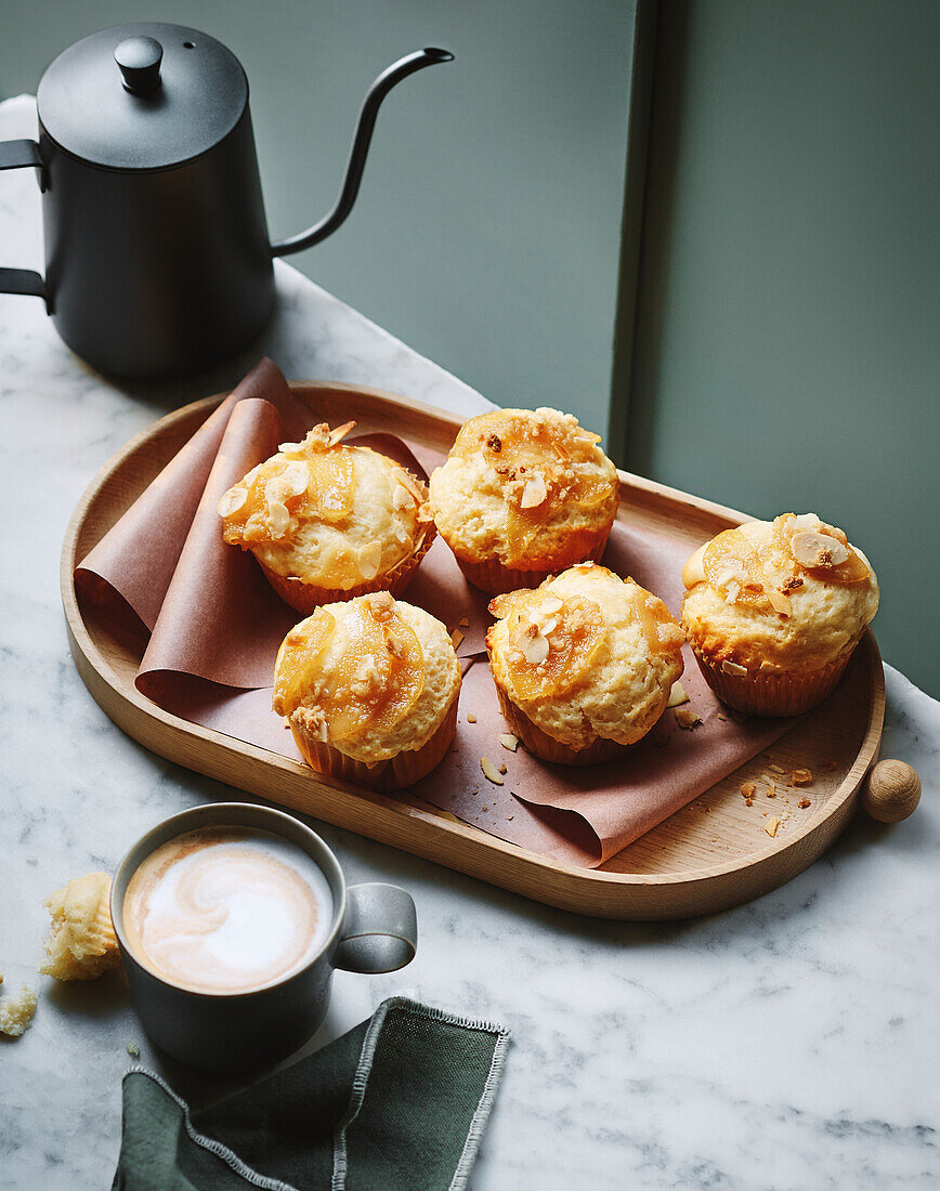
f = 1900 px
1. Camera-to-kettle lid at pixel (143, 96) range?
1) 122.6 centimeters
2) 83.2 centimeters
3) 56.4 centimeters
4) 180.8 centimeters
2) 83.2 centimeters
2. Can you estimate how long the wooden oval tray at pixel (632, 877) is?
1) 32.0 centimeters
2) 84.5 centimeters
3) 52.0 centimeters
1) 32.0 centimeters
3. Compute the real length of the kettle lid at pixel (143, 96).
1) 13.9 centimeters
2) 9.1 centimeters
2) 9.1 centimeters
4. Can you tell whether the wooden oval tray at pixel (632, 877) is broader than 20 centimeters?
1) No
2) Yes
1) No
